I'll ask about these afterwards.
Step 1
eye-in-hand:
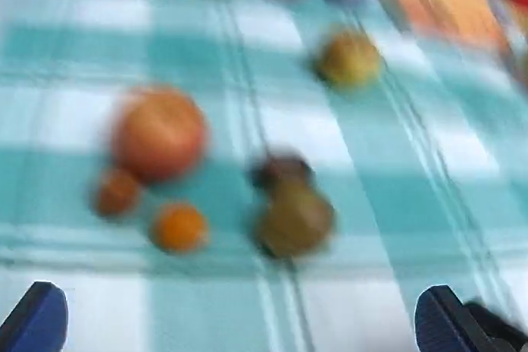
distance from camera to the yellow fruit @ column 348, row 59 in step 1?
Its depth is about 42.6 centimeters.
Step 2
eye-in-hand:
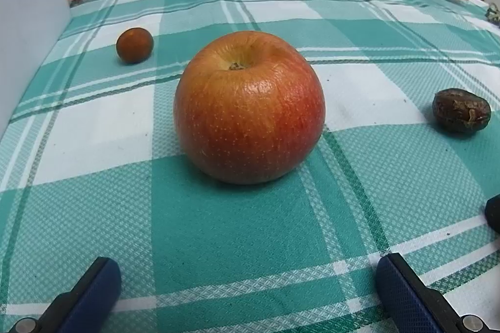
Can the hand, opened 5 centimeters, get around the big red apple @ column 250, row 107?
No
